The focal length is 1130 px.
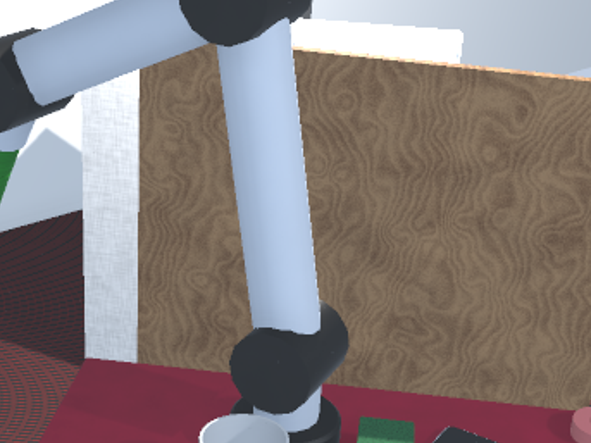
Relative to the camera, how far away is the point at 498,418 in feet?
4.451

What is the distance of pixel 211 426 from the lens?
1141 millimetres

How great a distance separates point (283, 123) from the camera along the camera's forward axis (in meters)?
1.132

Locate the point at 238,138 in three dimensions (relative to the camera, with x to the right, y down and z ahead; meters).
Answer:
(-0.056, -0.082, 1.140)

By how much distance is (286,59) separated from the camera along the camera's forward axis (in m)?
1.123

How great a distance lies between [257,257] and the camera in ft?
3.856

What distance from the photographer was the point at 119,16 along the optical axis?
115.0cm

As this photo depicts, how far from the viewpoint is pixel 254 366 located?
120.4 cm

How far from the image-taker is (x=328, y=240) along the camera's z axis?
1.680 metres

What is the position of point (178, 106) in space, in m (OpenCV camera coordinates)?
(-0.165, -0.163, 1.626)

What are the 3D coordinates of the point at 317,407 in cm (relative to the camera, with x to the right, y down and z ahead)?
(2.5, 20.7, 125.5)

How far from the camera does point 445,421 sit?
1.342 meters
